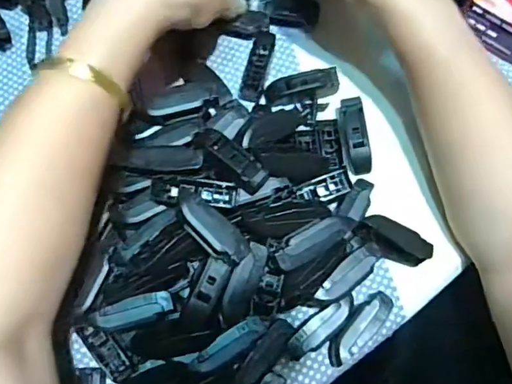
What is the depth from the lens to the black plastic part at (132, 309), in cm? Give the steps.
Edge pixels: (92, 324), (173, 301)
Physical size parallel to the image plane ≈ 5.2 cm
Apparent size = √((173 − 92)² + (324 − 301)²) = 84 px
Focal length ≈ 490 px
Distance from the camera = focal length × physical size / apparent size = 490 × 5.2 / 84 = 30.3 cm
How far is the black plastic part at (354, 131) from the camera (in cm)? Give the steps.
Edge pixels: (346, 99), (360, 175)
Physical size parallel to the image plane ≈ 5.7 cm
Apparent size = √((360 − 346)² + (175 − 99)²) = 77 px
Distance from the camera = focal length × physical size / apparent size = 490 × 5.7 / 77 = 36.3 cm
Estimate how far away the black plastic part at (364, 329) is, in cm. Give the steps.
Edge pixels: (390, 298), (329, 362)
Physical size parallel to the image plane ≈ 5.8 cm
Apparent size = √((390 − 329)² + (362 − 298)²) = 88 px
Distance from the camera = focal length × physical size / apparent size = 490 × 5.8 / 88 = 32.3 cm
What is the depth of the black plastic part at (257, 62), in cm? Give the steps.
Edge pixels: (267, 30), (248, 102)
Physical size parallel to the image plane ≈ 5.7 cm
Apparent size = √((267 − 248)² + (102 − 30)²) = 74 px
Distance from the camera = focal length × physical size / apparent size = 490 × 5.7 / 74 = 37.7 cm
